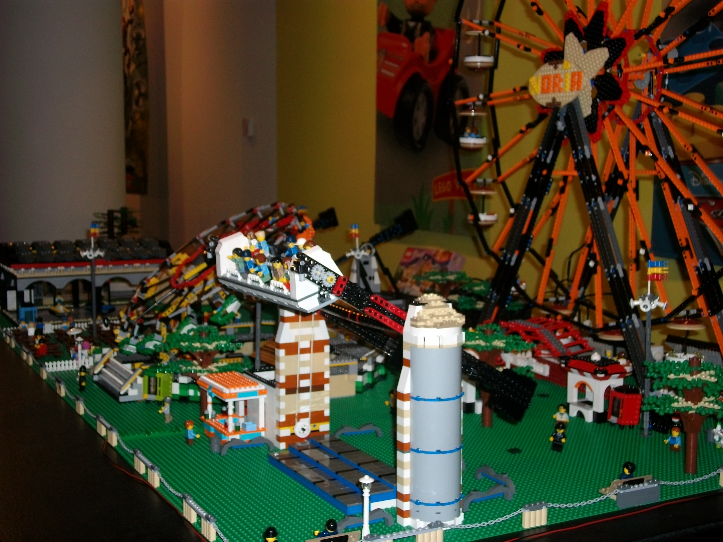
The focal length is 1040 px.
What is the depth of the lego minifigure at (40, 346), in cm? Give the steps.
Edges: (40, 335), (41, 356)
Real size ~ 4.5 cm
Apparent size = sqrt((41 - 40)**2 + (356 - 335)**2) = 21 px
Depth = focal length * real size / apparent size = 1040 * 4.5 / 21 = 222.9 cm
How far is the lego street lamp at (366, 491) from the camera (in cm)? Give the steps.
Edges: (367, 475), (362, 537)
Real size ~ 6.9 cm
Apparent size = sqrt((367 - 362)**2 + (537 - 475)**2) = 62 px
Depth = focal length * real size / apparent size = 1040 * 6.9 / 62 = 115.7 cm
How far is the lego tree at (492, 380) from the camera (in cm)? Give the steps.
Edges: (499, 326), (499, 414)
Real size ~ 14.0 cm
Apparent size = 414 - 326 = 88 px
Depth = focal length * real size / apparent size = 1040 * 14.0 / 88 = 165.5 cm
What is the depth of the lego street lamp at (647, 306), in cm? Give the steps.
Edges: (649, 260), (644, 436)
Real size ~ 26.9 cm
Apparent size = sqrt((649 - 644)**2 + (436 - 260)**2) = 176 px
Depth = focal length * real size / apparent size = 1040 * 26.9 / 176 = 159.0 cm
